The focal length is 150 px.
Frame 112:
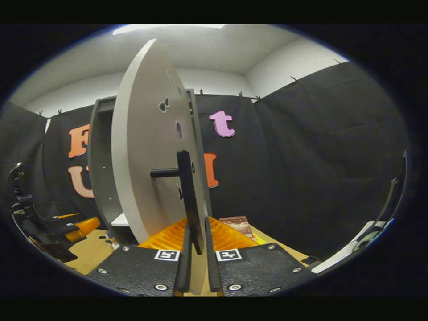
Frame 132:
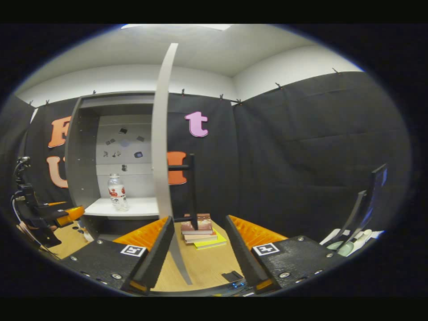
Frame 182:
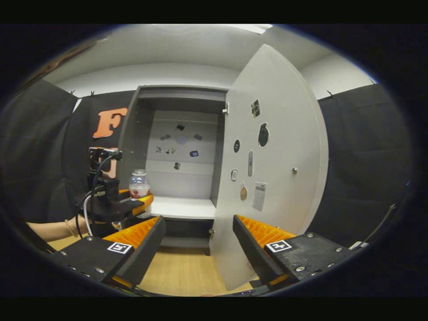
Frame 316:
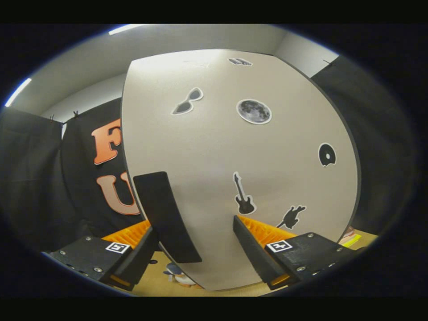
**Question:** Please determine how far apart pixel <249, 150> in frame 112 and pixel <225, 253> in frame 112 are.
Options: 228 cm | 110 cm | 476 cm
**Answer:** 110 cm

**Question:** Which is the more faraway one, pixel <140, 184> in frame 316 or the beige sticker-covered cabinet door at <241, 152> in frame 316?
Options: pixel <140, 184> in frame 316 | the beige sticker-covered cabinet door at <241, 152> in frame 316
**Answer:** the beige sticker-covered cabinet door at <241, 152> in frame 316

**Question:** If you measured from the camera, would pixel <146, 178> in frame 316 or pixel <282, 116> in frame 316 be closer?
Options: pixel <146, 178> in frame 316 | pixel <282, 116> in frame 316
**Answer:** pixel <146, 178> in frame 316

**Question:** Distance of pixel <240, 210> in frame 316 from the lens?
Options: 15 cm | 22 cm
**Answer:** 15 cm

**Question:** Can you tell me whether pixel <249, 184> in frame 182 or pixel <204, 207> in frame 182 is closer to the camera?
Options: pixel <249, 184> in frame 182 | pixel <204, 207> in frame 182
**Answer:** pixel <249, 184> in frame 182

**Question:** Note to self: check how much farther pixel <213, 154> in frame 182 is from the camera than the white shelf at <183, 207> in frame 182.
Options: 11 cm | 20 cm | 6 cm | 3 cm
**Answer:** 20 cm

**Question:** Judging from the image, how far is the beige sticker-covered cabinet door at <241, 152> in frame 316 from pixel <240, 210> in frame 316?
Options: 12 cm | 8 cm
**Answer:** 8 cm

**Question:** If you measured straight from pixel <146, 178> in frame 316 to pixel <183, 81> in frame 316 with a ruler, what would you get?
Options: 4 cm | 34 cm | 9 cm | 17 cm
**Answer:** 17 cm

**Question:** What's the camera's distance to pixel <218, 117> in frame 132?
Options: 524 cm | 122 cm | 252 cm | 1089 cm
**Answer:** 122 cm

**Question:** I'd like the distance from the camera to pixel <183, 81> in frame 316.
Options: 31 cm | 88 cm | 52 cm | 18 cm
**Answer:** 18 cm

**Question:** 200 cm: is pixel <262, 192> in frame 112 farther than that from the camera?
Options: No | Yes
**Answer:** No

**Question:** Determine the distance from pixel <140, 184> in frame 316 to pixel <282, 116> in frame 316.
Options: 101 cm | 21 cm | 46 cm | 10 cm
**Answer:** 21 cm

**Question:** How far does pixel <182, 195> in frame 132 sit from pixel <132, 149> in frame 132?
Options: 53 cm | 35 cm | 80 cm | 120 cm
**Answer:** 53 cm

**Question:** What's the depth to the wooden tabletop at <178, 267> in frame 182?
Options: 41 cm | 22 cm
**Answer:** 41 cm

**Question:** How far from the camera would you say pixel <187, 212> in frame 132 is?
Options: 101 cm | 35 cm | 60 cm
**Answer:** 101 cm

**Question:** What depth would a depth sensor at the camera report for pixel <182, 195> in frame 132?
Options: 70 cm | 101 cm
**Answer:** 101 cm

